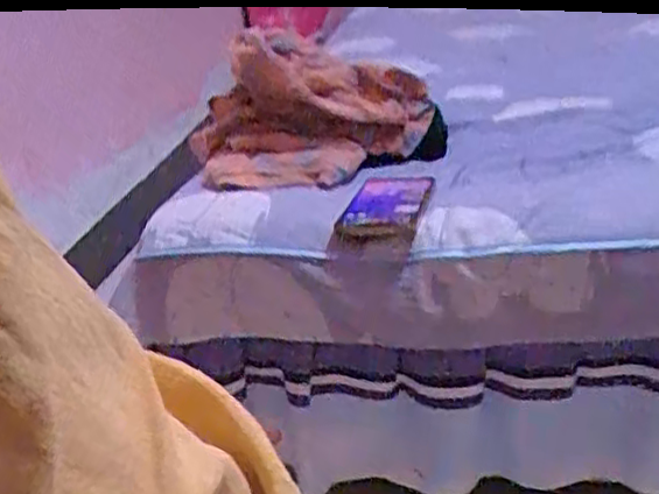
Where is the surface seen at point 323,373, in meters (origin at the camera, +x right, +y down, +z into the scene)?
(-0.006, 0.129, 0.800)

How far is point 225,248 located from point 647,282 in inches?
15.26

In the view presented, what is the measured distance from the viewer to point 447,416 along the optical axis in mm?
781

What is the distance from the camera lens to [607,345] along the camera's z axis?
2.394ft

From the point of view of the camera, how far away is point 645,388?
74.8 centimetres

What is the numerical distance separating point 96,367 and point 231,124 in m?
0.830

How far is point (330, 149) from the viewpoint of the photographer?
3.028 ft

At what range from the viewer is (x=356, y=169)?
910 millimetres

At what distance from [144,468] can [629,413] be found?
649 mm

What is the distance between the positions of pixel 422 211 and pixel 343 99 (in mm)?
297

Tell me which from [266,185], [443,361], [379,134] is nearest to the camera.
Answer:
[443,361]

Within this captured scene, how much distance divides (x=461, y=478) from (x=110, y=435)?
2.191 ft

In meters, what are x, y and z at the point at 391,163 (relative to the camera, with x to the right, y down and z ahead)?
(0.073, -0.099, 0.933)

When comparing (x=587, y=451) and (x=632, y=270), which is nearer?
(x=632, y=270)

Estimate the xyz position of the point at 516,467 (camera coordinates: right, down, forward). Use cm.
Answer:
(19.3, 22.9, 81.7)

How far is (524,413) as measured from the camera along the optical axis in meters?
0.782

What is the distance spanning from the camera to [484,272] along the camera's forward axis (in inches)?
27.76

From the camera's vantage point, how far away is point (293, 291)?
76.3cm

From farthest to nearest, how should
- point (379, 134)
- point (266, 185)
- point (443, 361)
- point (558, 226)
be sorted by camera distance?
point (379, 134) → point (266, 185) → point (443, 361) → point (558, 226)

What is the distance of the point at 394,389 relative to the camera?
0.786m

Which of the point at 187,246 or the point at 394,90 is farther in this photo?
the point at 394,90

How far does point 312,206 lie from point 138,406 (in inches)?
23.55

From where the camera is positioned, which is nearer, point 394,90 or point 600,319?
point 600,319
